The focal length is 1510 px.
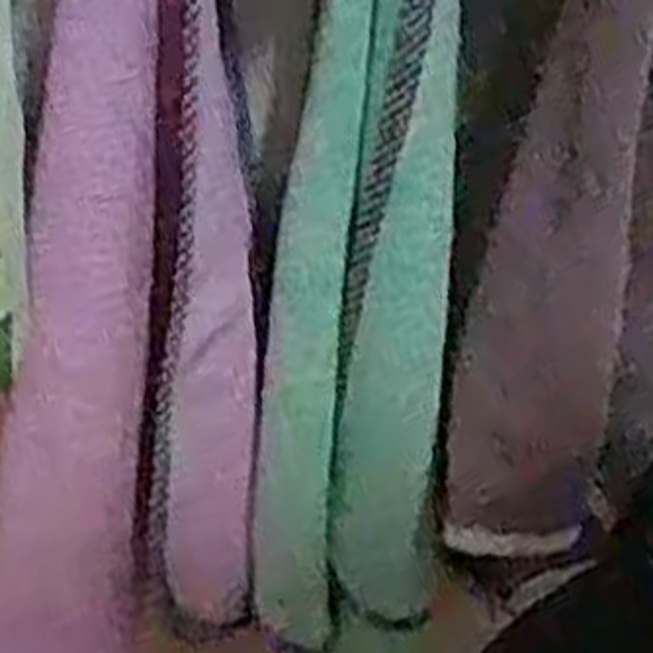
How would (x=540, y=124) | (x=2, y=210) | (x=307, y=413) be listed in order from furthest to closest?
(x=307, y=413) → (x=540, y=124) → (x=2, y=210)

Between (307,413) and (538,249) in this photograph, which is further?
(307,413)

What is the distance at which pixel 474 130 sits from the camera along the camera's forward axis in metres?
0.438

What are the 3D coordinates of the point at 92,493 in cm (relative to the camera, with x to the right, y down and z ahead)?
(-7.2, 5.1, 47.8)

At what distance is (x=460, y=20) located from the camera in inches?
16.57

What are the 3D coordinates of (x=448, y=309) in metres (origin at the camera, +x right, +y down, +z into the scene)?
(0.038, -0.005, 0.469)

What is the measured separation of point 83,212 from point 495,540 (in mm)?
155

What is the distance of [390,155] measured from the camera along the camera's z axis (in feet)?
1.436

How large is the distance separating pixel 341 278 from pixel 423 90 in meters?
0.066

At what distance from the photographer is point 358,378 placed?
48.5cm

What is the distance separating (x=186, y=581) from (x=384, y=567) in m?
0.066

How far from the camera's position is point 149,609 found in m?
0.503

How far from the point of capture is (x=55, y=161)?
0.406 meters

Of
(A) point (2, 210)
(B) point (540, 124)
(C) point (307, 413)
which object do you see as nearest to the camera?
(A) point (2, 210)

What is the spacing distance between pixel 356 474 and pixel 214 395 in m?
0.057

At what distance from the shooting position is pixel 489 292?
452mm

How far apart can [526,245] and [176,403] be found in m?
0.120

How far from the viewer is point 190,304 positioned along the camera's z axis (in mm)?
457

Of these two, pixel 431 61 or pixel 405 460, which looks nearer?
pixel 431 61

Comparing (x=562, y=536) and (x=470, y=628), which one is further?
(x=470, y=628)

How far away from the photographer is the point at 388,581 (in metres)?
0.520

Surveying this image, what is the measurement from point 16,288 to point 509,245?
143 mm

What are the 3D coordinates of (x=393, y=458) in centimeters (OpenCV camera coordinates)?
(2.2, 4.3, 50.2)
